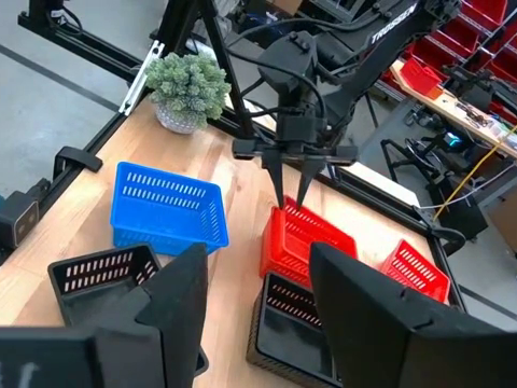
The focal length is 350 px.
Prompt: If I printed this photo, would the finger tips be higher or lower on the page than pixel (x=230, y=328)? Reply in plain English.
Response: The finger tips are higher in the photo.

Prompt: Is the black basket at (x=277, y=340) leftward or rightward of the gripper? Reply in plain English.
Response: Compared with the jaws, the black basket at (x=277, y=340) is off to the right.

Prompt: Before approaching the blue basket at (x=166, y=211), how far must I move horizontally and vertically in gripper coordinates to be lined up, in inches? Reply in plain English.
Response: The sideways and vertical offset from the gripper's axis to the blue basket at (x=166, y=211) is 4.0 in left and 5.9 in down.

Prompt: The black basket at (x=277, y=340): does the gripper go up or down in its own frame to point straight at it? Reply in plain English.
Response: In the end effector's frame, pointing straight at the black basket at (x=277, y=340) requires the gripper to move down.

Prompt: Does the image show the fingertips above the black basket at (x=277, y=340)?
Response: Yes.

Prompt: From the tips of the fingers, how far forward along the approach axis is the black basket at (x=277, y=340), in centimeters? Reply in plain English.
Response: The along-axis distance from the fingertips to the black basket at (x=277, y=340) works out to 26.8 cm.

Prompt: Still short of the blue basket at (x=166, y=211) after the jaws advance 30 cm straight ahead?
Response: yes

